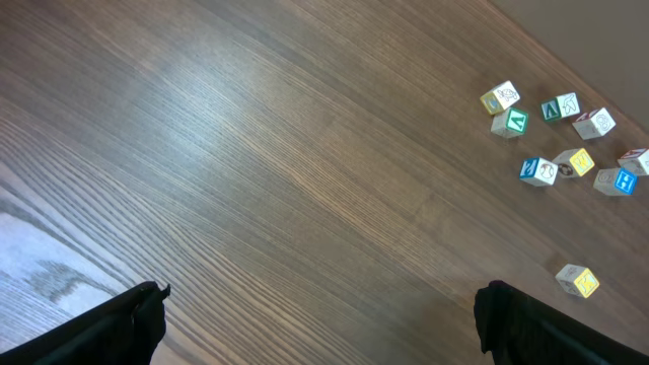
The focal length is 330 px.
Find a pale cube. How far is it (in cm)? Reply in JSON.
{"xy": [575, 278], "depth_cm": 44.2}
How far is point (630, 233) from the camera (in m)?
0.49
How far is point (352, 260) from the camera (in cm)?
42.5
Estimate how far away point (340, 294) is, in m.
0.42
